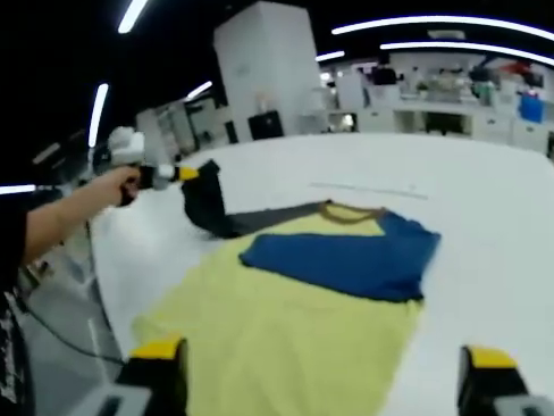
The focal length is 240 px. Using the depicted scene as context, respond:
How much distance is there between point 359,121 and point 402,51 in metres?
4.768

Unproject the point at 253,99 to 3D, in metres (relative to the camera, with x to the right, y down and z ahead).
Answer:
(-0.342, -1.397, 2.855)

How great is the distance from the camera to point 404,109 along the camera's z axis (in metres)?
2.017

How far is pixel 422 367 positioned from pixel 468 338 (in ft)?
0.200

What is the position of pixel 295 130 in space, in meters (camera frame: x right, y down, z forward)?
(0.209, -0.981, 2.891)

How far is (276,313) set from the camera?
27.5 cm

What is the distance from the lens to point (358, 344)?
0.202 meters

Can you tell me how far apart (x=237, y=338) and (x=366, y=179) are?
476 millimetres

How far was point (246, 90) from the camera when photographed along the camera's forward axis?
284.6 centimetres

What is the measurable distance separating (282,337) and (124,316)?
12.40 inches

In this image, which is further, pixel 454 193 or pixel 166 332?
pixel 454 193

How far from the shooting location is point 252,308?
292 millimetres

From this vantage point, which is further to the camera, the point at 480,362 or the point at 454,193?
the point at 454,193

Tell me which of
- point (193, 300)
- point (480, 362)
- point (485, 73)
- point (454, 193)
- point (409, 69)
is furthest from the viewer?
point (409, 69)

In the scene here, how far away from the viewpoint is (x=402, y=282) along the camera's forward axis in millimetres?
243

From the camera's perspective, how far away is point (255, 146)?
1.431 m

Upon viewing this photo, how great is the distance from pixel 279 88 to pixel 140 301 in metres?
2.782

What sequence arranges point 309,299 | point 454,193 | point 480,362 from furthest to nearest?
point 454,193 → point 309,299 → point 480,362

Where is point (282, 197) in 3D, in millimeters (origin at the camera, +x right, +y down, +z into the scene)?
(13, -27, 598)

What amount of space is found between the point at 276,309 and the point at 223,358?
92 millimetres

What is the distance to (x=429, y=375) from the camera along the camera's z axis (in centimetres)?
14.3

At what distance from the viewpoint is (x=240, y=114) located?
3074 millimetres

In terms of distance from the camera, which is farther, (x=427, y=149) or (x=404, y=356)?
(x=427, y=149)
